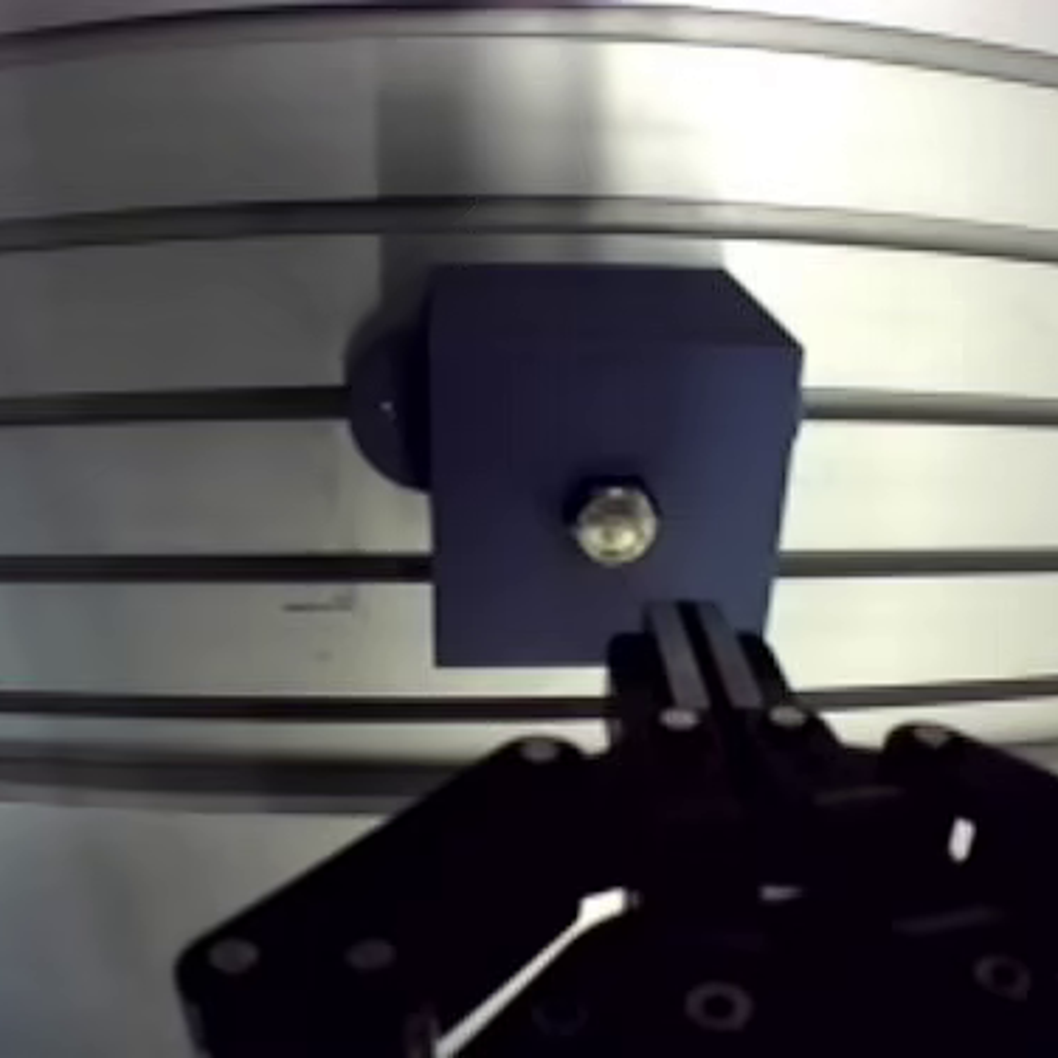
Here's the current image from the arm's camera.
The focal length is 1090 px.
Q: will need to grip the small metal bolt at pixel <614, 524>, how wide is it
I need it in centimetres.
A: about 1.8 centimetres
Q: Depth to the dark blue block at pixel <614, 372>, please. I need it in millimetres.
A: about 209 millimetres
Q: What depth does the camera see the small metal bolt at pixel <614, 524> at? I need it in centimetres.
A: about 21.8 centimetres
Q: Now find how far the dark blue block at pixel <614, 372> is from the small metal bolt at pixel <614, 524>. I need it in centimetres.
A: about 3.1 centimetres
